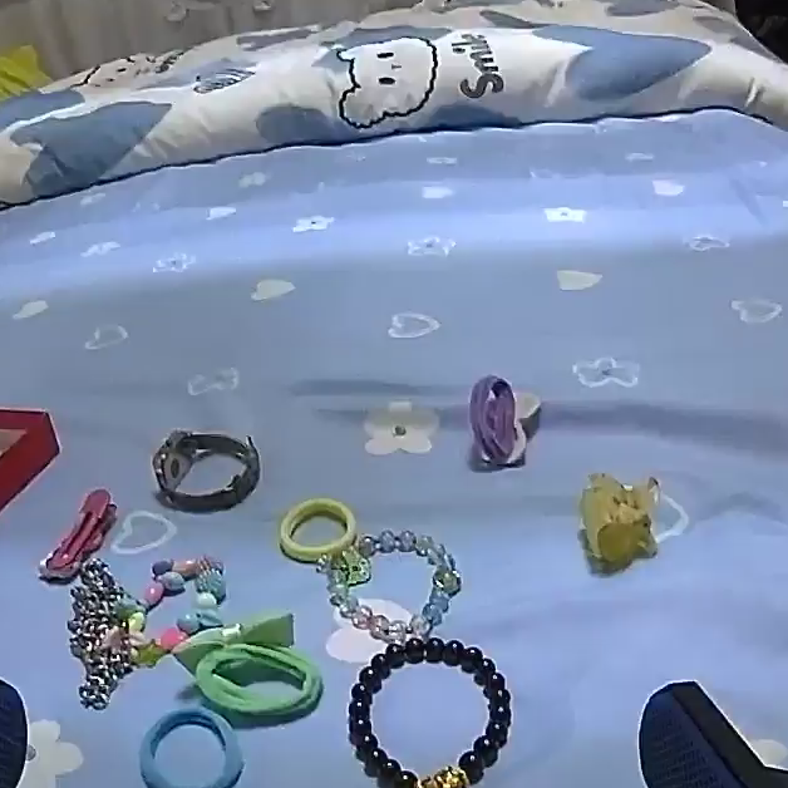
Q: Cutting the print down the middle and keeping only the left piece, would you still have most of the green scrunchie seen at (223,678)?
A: yes
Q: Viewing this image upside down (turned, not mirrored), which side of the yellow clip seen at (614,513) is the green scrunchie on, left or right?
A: right
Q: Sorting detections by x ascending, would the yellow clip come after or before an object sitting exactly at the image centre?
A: after
